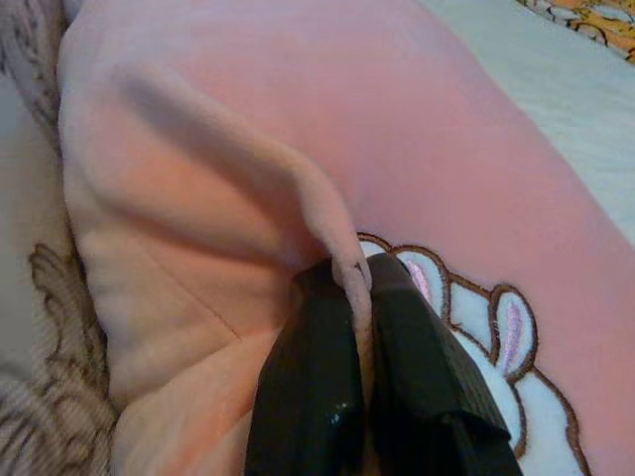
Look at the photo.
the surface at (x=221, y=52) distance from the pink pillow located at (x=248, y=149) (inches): 1.8
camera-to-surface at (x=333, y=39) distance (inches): 5.4
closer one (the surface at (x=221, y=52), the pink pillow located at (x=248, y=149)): pink pillow located at (x=248, y=149)
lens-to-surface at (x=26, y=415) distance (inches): 4.2
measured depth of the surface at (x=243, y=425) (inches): 3.2
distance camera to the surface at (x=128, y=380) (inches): 4.2
